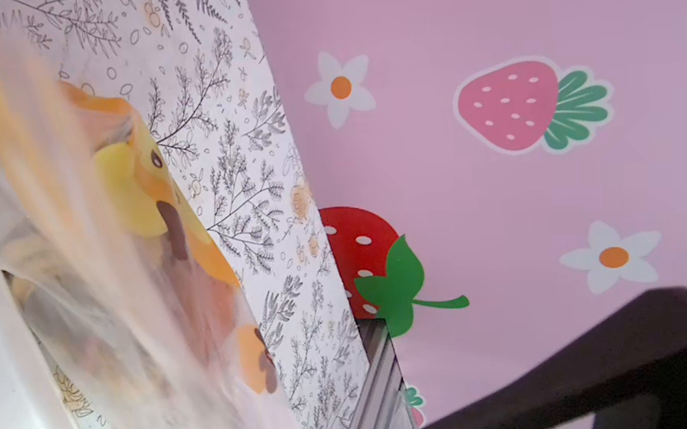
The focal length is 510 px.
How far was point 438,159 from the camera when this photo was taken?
0.491m

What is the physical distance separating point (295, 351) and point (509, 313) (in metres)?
0.242

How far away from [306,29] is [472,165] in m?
0.178

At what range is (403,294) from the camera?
562mm

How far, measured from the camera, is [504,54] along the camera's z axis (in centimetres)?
44.4

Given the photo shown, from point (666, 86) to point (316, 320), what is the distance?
27.9cm

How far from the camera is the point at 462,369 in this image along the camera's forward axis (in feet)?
1.925

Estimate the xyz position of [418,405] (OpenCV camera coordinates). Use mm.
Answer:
(81, 211, 629)

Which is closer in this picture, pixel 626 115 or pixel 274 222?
pixel 274 222

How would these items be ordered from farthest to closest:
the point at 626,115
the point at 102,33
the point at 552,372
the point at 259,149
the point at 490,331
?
the point at 490,331 > the point at 626,115 > the point at 259,149 > the point at 102,33 > the point at 552,372

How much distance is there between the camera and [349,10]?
1.476 ft

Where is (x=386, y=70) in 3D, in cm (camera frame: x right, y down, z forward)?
(2.8, -11.0, 46.5)

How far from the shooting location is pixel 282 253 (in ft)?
1.276

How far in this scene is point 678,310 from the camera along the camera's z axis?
13.8 cm

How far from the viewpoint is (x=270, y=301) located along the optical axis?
36.1cm

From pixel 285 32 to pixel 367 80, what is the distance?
81 millimetres

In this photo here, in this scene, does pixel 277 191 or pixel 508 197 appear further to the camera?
pixel 508 197

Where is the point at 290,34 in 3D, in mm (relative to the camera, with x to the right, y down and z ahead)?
(-51, -146, 467)

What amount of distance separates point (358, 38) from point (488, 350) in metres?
0.316

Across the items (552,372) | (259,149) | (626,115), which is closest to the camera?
(552,372)

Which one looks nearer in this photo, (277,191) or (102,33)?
(102,33)

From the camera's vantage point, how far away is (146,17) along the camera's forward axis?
279 mm

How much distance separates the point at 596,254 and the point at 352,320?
200 mm
